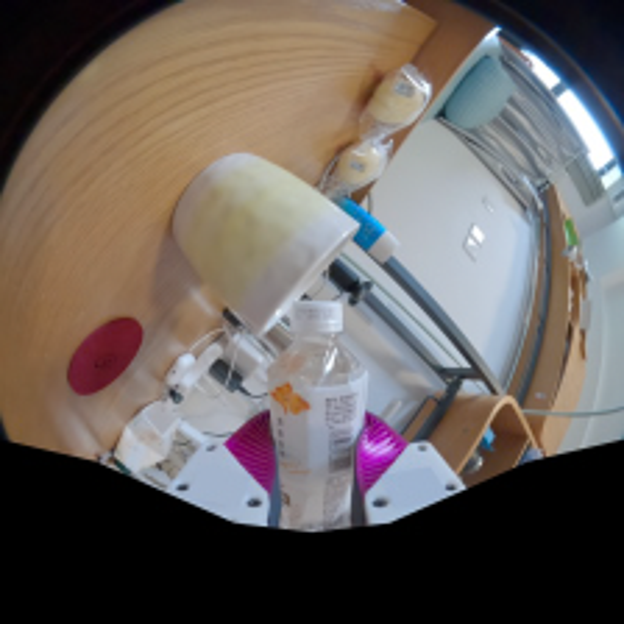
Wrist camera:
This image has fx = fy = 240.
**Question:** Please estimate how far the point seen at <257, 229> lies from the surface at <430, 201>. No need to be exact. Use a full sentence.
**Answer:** As the crow flies, the point seen at <257, 229> to the surface at <430, 201> is 868 mm.

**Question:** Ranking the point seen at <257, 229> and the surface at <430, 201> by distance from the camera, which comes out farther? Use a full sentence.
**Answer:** Comparing the surface at <430, 201> and the point seen at <257, 229>, the more distant object is the surface at <430, 201>.

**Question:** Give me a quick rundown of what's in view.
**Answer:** A gripper with purple ridged pads is holding a clear plastic bottle with a white cap over a cluttered wooden tabletop. Around it are a large pale yellowish-white rounded object, a dark red disc, some white cables and adapters, and a couple of items in clear wrappers. A big white panel and a bright window are visible off to the right.

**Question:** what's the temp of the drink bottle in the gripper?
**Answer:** can't tell from a photo

